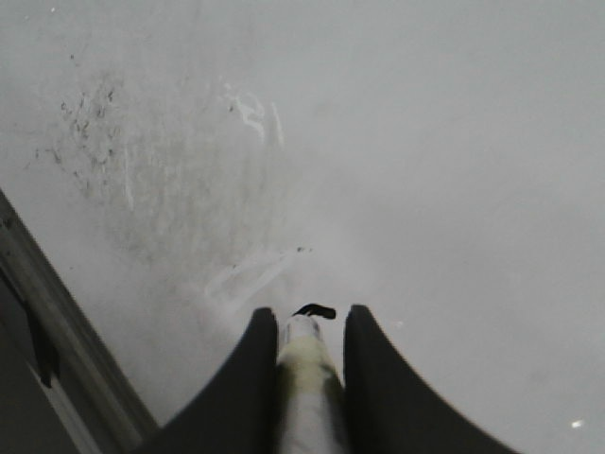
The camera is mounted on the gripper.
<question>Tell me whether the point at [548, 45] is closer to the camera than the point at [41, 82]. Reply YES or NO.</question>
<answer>YES</answer>
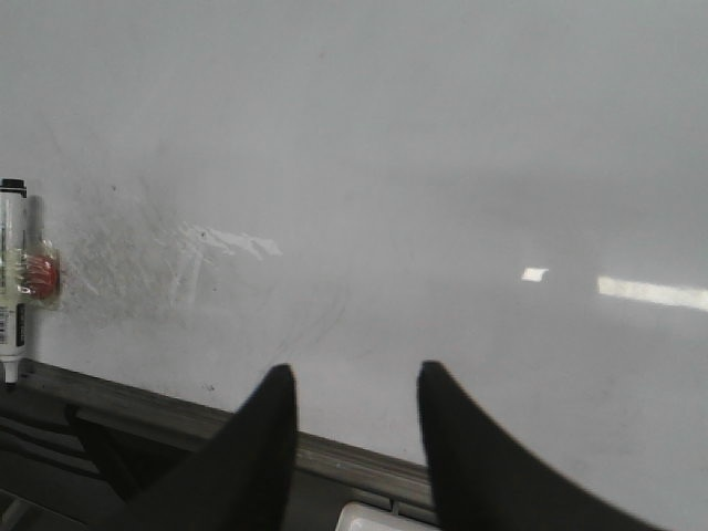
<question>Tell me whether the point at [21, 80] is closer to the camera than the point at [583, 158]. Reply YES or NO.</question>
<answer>NO</answer>
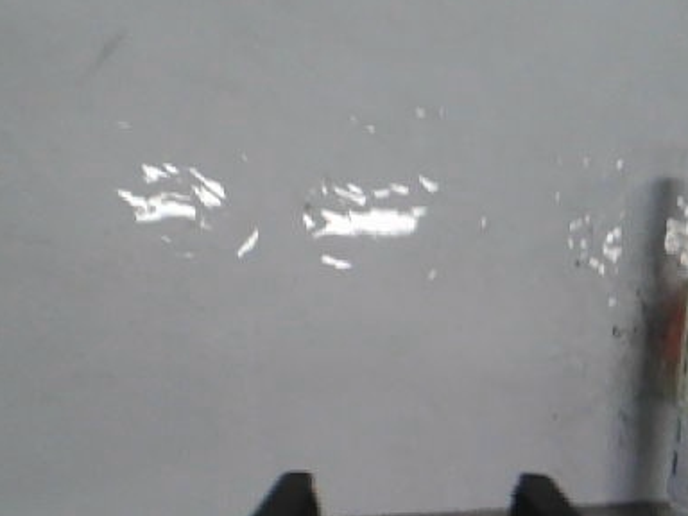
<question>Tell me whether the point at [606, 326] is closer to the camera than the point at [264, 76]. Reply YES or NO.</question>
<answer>NO</answer>
